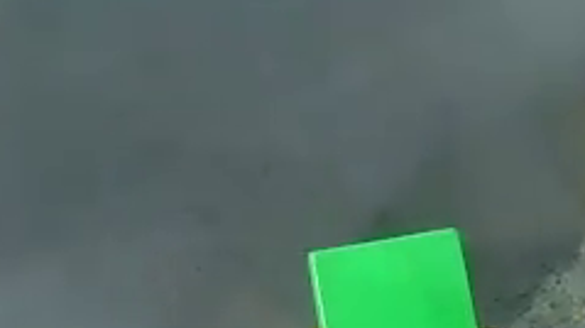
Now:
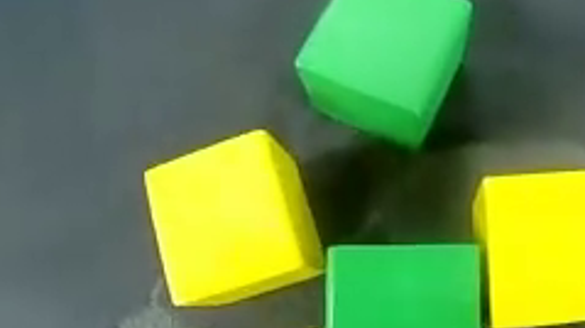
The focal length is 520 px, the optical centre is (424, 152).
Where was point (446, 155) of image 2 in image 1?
out of view
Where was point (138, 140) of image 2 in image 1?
[562, 96]
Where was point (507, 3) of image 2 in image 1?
out of view
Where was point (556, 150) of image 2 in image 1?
out of view
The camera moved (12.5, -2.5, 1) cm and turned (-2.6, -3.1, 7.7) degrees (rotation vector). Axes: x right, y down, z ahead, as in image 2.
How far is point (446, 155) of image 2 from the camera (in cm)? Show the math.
In image 1: out of view, so can't triangulate
Depth ~ 12.7 cm
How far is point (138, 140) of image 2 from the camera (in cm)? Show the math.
In image 1: (562, 96)
Lens distortion: too large to triangulate
Depth ~ 13.1 cm
